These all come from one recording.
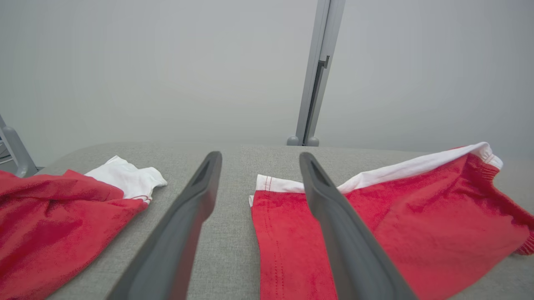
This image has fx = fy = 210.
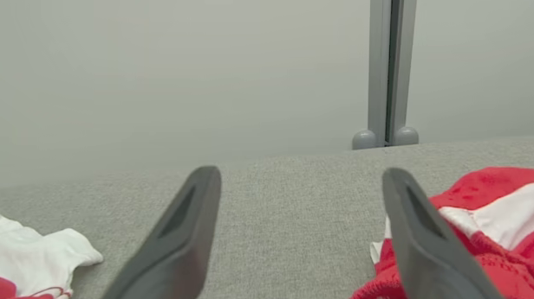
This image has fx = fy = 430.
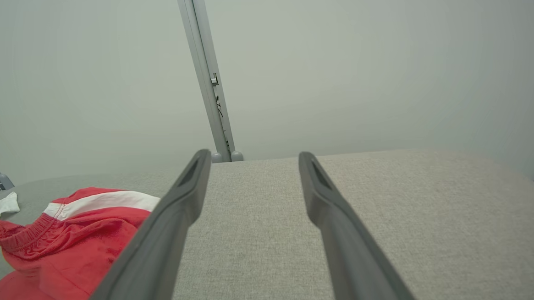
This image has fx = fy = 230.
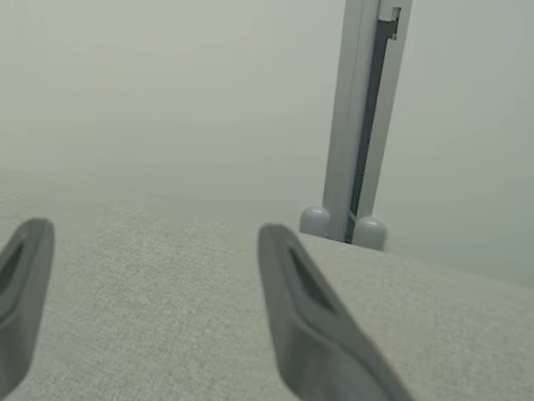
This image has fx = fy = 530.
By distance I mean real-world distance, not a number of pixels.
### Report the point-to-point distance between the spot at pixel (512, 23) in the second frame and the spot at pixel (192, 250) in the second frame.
approx 65.3 centimetres

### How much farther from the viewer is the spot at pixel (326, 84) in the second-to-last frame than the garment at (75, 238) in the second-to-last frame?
I'd say 38.4 centimetres.

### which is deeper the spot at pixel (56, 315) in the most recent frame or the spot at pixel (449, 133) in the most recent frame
It's the spot at pixel (449, 133) in the most recent frame.

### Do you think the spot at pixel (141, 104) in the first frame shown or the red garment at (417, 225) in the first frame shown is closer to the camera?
The red garment at (417, 225) in the first frame shown, by the look of it.

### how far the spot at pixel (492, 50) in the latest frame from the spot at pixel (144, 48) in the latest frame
Roughly 41.1 centimetres.

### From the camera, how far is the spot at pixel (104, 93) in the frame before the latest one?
Roughly 65.6 centimetres from the viewpoint.

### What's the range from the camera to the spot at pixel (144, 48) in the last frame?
Around 69.4 centimetres.

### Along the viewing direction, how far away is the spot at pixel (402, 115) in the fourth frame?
Approximately 63.5 centimetres.

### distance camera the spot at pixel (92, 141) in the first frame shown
The depth is 66.1 centimetres.

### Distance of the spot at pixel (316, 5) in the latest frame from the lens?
Depth: 60.9 centimetres.

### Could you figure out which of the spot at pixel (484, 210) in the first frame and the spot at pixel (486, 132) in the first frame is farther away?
It would be the spot at pixel (486, 132) in the first frame.

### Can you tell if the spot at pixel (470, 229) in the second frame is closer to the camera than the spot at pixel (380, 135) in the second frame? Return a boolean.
True

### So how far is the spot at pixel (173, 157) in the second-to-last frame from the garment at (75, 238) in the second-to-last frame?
roughly 54.8 centimetres

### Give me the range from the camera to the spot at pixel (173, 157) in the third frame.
75.6 centimetres or so.

